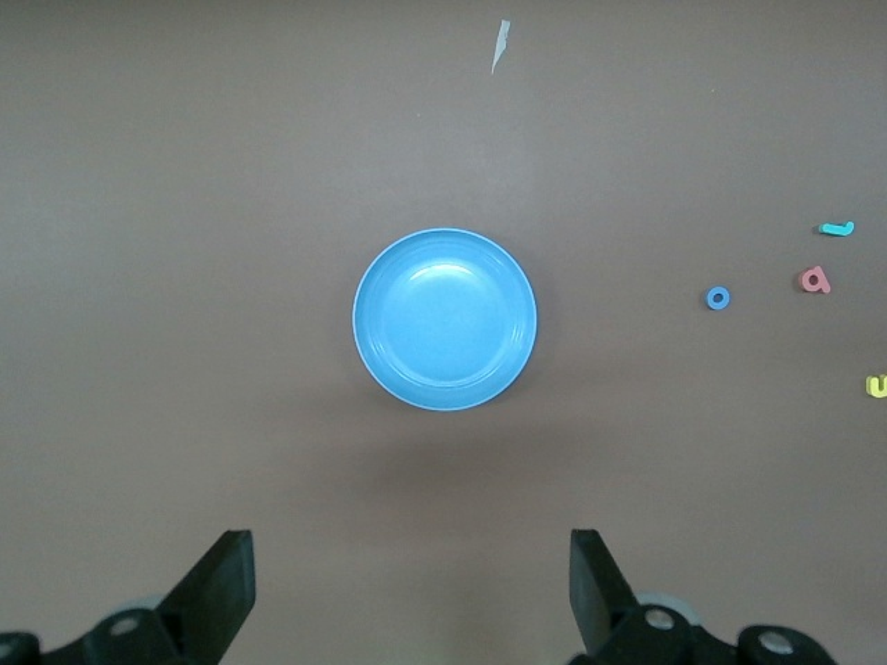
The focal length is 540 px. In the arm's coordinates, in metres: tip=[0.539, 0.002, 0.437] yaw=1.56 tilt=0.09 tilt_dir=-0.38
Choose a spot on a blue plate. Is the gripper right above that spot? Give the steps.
Blue plate: at (445, 305)
Going straight down, the gripper lands at: (452, 326)
Gap right in the picture ~ -0.007 m
Gap up in the picture ~ 0.022 m
Picture right, in the arm's axes = (cos(yaw), sin(yaw)) = (cos(1.56), sin(1.56)) = (0.011, 1.000)
Picture up, in the arm's axes = (-sin(yaw), cos(yaw)) = (-1.000, 0.011)
Move = gap right * picture right + gap up * picture up = -0.007 * (0.011, 1.000) + 0.022 * (-1.000, 0.011) = (-0.022, -0.007) m
Goal = tip + move = (0.539, 0.002) + (-0.022, -0.007) = (0.517, -0.005) m
Length of the move = sqrt((-0.022)**2 + (-0.007)**2) = 0.023 m
Lined up (within 0.02 m)? 0.023 >= 0.02, so no
